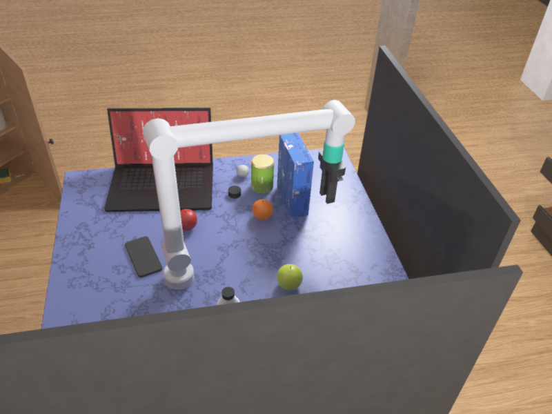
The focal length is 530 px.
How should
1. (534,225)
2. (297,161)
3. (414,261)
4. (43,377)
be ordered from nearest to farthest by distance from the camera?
(43,377), (297,161), (414,261), (534,225)

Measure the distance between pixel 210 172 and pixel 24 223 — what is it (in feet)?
4.150

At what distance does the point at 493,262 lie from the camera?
3.920 ft

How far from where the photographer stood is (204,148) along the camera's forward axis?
1785 millimetres

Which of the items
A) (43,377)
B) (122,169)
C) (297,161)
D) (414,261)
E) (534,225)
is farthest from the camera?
(534,225)

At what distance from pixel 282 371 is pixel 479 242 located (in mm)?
557

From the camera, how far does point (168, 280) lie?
55.41 inches

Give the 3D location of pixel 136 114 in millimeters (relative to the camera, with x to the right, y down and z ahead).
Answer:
(-451, -298, 1711)

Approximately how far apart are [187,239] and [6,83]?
1.503 metres

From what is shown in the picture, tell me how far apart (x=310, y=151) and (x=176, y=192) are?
0.784 metres

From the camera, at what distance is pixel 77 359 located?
2.944 feet

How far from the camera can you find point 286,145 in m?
1.570

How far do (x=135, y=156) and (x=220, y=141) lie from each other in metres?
0.693

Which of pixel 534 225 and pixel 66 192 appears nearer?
pixel 66 192

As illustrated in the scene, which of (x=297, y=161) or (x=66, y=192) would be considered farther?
(x=66, y=192)

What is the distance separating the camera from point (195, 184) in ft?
5.690

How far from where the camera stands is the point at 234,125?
1.182 meters

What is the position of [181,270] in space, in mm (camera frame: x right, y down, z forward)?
(-249, 169, 1402)

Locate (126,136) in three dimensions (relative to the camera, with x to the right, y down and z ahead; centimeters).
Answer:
(-49.2, -23.1, 174.5)

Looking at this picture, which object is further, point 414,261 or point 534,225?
point 534,225

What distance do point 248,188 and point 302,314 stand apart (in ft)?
2.822

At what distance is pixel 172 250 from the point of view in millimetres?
1344

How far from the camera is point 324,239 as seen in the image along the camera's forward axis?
1.587 metres
